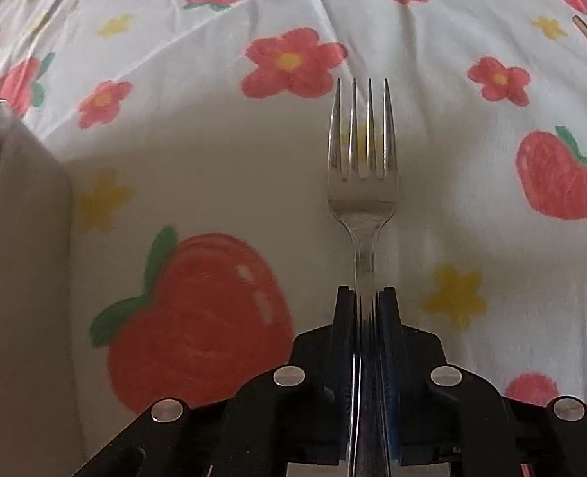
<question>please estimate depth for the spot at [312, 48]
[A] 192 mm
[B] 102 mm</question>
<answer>A</answer>
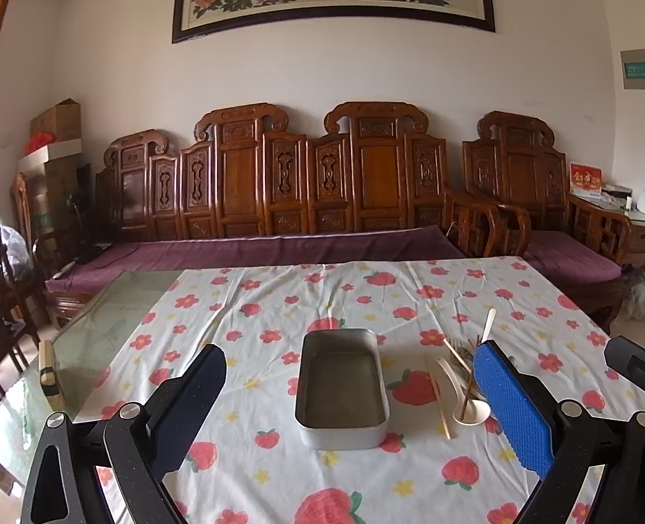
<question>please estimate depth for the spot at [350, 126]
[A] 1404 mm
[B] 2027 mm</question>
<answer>A</answer>
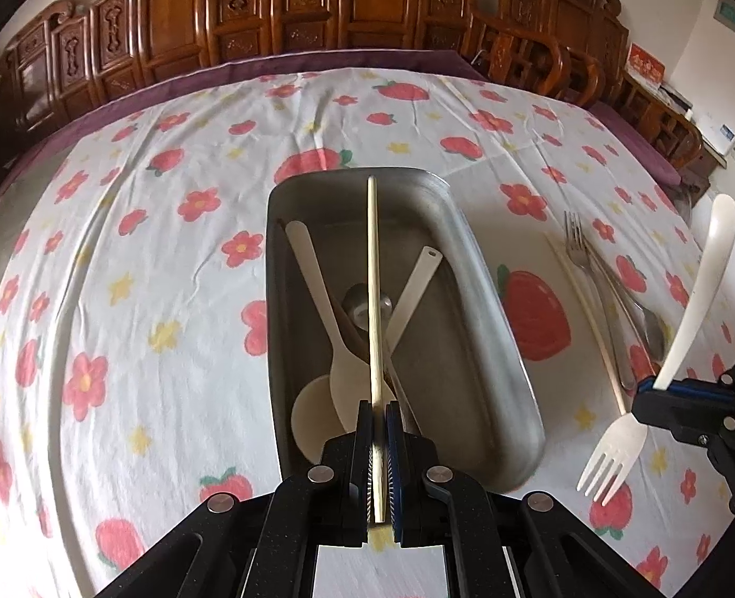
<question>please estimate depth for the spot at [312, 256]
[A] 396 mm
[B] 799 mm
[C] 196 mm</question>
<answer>C</answer>
